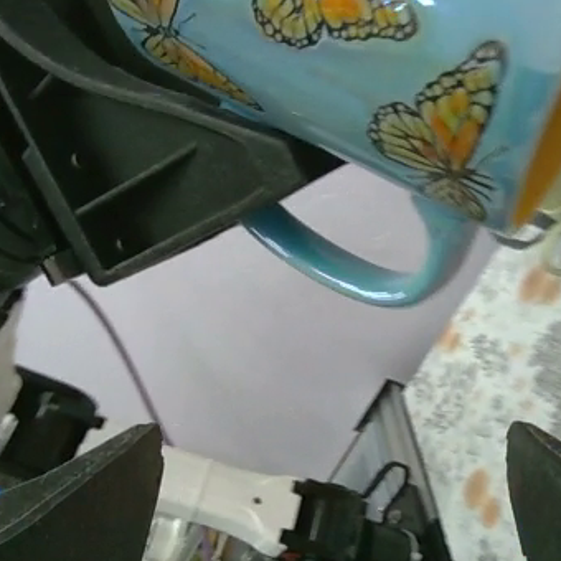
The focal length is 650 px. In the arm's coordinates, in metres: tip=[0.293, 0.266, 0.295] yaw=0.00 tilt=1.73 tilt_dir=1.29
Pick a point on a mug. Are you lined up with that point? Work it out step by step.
Mug: at (355, 33)
Spot straight below the gripper: right of the picture
Error right in the picture ~ 0.073 m (as if seen from straight overhead; perspective puts the point's pixel left of the landing spot)
Error up in the picture ~ 0.024 m
Picture right, in the arm's axes = (cos(yaw), sin(yaw)) = (cos(0.00), sin(0.00)) = (1.000, 0.000)
Picture up, in the arm's axes = (-sin(yaw), cos(yaw)) = (0.000, 1.000)
Move = error right * picture right + error up * picture up = 0.073 * (1.000, 0.000) + 0.024 * (0.000, 1.000) = (0.073, 0.024) m
New position = tip + move = (0.293, 0.266) + (0.073, 0.024) = (0.366, 0.290) m
Distance to move = sqrt(0.073**2 + 0.024**2) = 0.077 m
Lined up (within 0.02 m)? 0.077 >= 0.02, so no
